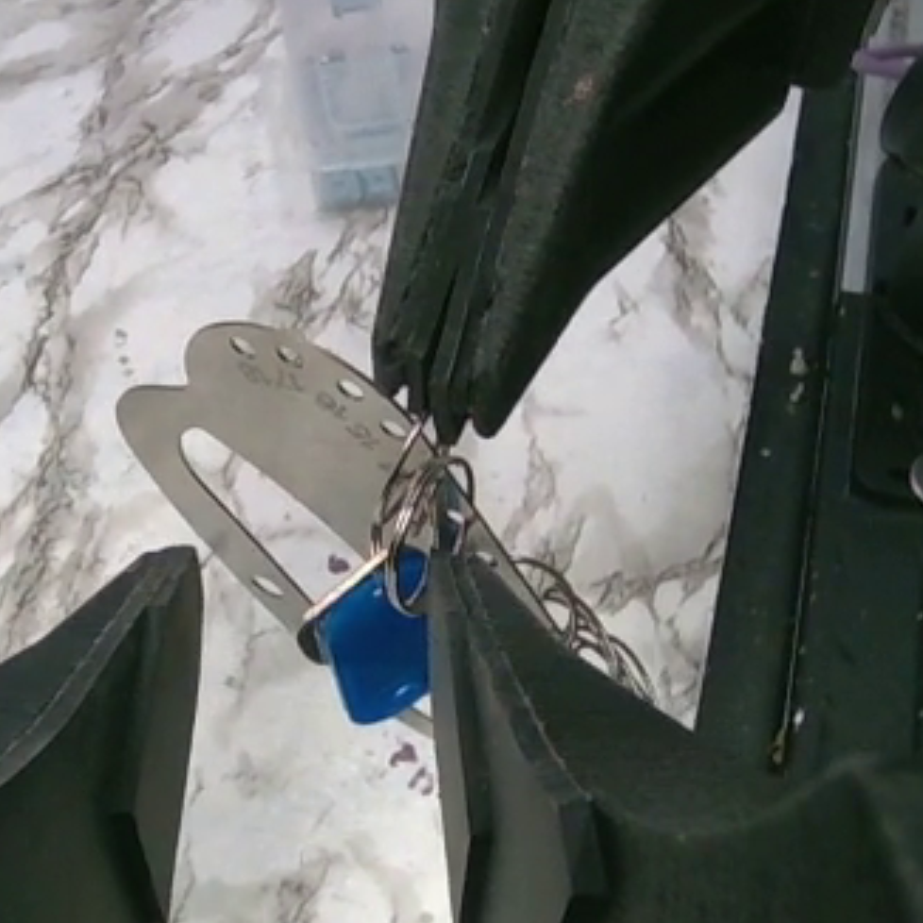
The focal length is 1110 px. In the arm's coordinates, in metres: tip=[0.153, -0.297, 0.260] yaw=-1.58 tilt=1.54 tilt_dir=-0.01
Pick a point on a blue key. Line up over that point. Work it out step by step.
Blue key: pixel (372, 612)
Where the gripper would land: (327, 647)
Gap right in the image ≈ 0.007 m
Gap up in the image ≈ 0.004 m
Image right, in the arm's axes = (cos(yaw), sin(yaw)) = (cos(-1.58), sin(-1.58)) = (-0.009, -1.000)
Image up, in the arm's axes = (-sin(yaw), cos(yaw)) = (1.000, -0.009)
Move = gap right · image right + gap up · image up = 0.007 · (-0.009, -1.000) + 0.004 · (1.000, -0.009) = (0.004, -0.007) m
New position = tip + move = (0.153, -0.297) + (0.004, -0.007) = (0.157, -0.304) m
Length of the move = √(0.004² + (-0.007)²) = 0.008 m
Lined up already (within 0.02 m)? 0.008 < 0.02, so yes
